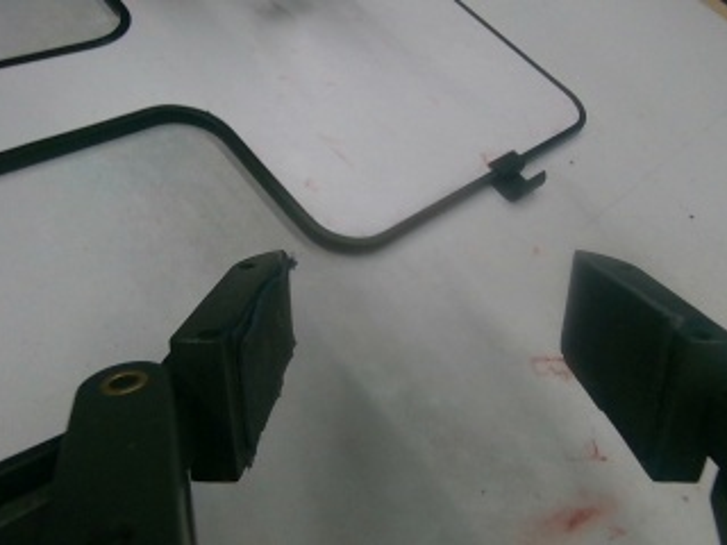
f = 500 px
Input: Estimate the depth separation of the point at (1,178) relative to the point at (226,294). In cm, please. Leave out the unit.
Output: 6.3
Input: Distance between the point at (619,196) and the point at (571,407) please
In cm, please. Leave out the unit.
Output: 10.7
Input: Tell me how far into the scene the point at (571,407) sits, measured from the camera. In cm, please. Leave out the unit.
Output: 14.8
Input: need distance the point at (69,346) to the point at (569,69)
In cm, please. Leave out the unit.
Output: 25.6
